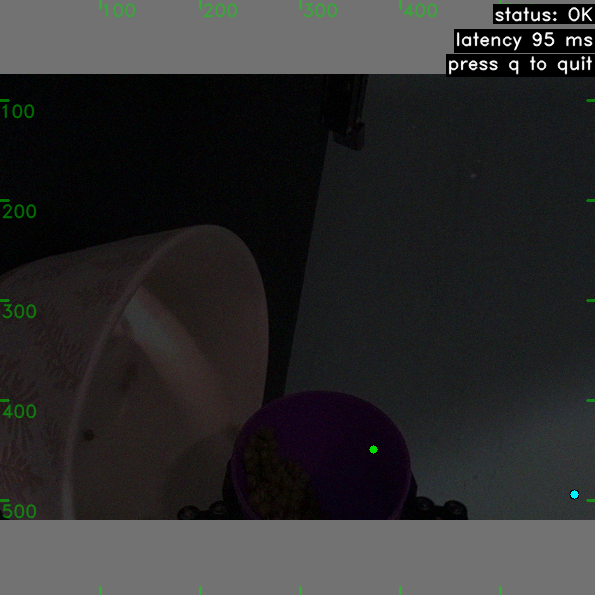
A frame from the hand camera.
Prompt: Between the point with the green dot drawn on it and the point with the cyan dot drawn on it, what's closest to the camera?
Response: point with the green dot drawn on it

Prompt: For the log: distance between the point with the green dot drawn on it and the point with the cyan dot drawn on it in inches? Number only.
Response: 27.6

